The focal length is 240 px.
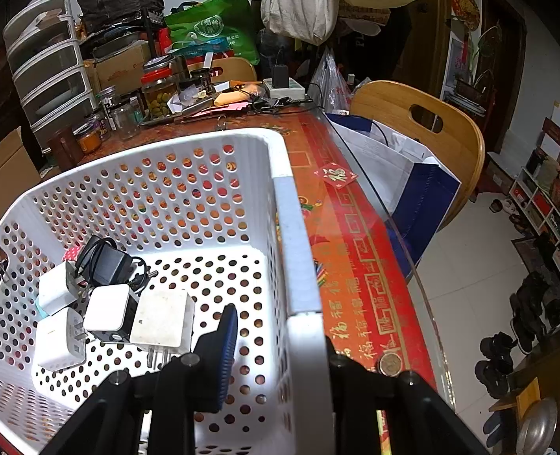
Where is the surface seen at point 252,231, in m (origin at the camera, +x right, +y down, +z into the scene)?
(-0.025, 0.003, 0.222)

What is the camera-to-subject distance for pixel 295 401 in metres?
0.06

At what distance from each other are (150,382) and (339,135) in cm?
47.3

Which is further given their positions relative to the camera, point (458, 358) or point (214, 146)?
point (458, 358)

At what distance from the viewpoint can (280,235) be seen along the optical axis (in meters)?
0.09

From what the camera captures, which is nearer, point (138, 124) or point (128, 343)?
point (128, 343)

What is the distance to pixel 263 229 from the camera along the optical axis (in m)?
0.21

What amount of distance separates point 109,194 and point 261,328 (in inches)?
6.95

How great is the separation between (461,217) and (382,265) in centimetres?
172.0

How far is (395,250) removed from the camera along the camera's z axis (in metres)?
0.25

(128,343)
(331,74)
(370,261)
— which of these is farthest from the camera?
(331,74)

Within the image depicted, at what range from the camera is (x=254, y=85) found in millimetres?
572

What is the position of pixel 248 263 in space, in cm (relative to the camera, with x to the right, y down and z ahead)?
(-2.9, 3.4, 22.3)

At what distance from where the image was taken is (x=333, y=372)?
0.07 m

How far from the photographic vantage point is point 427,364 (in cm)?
16.1

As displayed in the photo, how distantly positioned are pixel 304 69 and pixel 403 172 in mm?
670

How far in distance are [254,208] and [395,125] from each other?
52.7cm

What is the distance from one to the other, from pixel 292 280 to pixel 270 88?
0.65 metres

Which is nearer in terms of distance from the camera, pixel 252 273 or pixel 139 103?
pixel 252 273

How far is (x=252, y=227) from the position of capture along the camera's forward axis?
0.719 feet

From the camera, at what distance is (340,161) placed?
1.231 ft

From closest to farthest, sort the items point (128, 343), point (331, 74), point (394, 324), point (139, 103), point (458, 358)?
1. point (128, 343)
2. point (394, 324)
3. point (139, 103)
4. point (331, 74)
5. point (458, 358)

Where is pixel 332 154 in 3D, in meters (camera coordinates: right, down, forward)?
(0.090, -0.124, 0.391)
